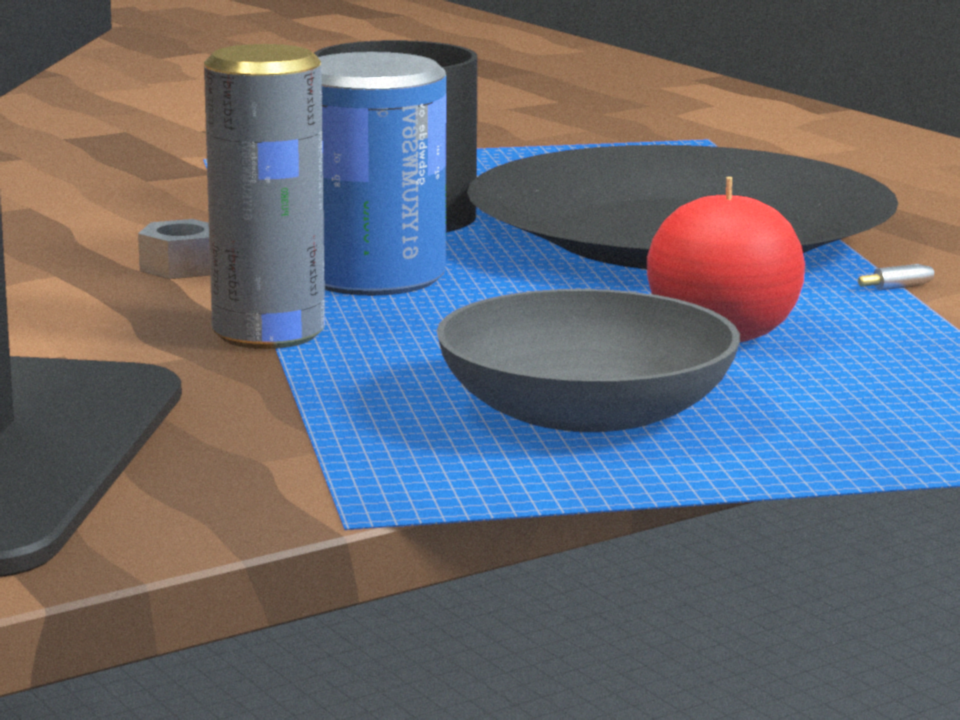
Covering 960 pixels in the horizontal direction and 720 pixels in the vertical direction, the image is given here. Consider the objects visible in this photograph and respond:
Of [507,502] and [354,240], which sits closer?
[507,502]

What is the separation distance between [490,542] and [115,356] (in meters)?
0.247

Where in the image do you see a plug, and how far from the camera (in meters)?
[898, 277], 1.163 meters

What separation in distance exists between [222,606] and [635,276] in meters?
0.414

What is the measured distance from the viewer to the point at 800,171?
132.4 cm

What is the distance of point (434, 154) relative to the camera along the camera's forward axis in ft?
3.749

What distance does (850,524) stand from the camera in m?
2.950

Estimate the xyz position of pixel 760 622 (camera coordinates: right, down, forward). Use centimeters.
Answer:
(32.4, 30.3, 266.7)

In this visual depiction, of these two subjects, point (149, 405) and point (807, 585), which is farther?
point (807, 585)

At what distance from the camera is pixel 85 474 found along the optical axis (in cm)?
89.0

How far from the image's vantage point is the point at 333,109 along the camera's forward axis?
1.122m

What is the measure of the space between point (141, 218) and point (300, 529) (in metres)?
0.466

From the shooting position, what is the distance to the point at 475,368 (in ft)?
3.091

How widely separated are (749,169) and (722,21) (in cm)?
300.4

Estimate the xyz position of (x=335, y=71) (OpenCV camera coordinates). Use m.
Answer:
(-0.071, -0.141, 1.131)

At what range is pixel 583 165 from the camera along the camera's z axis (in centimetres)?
133.9

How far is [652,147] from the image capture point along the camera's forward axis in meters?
1.360
